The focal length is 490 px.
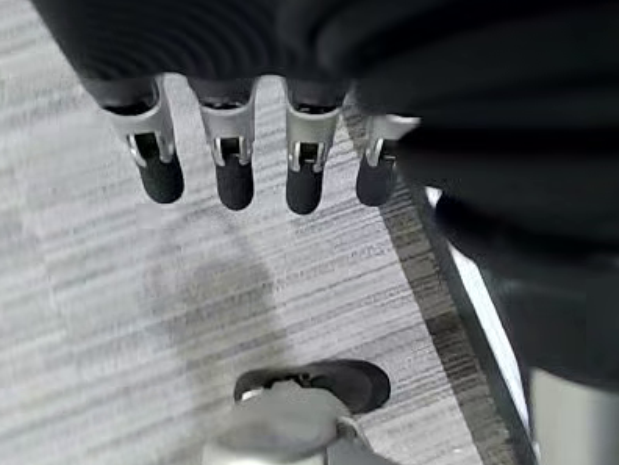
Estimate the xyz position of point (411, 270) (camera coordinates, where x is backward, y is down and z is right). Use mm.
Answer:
(-655, 52, 137)

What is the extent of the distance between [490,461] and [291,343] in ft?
0.972

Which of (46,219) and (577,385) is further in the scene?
(46,219)

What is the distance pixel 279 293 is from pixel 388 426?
0.222 meters

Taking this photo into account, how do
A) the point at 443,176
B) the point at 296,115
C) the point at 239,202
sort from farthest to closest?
the point at 239,202, the point at 296,115, the point at 443,176

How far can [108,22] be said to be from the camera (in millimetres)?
78

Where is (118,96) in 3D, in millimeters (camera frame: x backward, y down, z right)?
(-112, -30, -43)

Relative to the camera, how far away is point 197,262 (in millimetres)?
632

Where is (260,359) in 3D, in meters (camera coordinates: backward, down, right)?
(-0.610, 0.163, -0.064)

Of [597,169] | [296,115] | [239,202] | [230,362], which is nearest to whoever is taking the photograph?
[597,169]

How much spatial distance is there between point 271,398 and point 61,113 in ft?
1.744

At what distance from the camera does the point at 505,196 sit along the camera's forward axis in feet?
0.206

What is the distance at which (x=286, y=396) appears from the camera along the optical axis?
32.6cm

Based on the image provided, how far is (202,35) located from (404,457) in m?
0.622

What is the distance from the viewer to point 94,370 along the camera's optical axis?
0.591m

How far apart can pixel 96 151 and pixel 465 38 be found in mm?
675

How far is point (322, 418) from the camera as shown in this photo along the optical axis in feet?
0.958

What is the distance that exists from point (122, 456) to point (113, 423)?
0.042 metres

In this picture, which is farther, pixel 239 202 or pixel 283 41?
pixel 239 202

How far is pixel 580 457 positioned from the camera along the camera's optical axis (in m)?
0.089

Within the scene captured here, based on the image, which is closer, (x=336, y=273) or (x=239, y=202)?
(x=239, y=202)

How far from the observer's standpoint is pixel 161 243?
63.4cm

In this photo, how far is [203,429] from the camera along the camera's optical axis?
58.6 centimetres
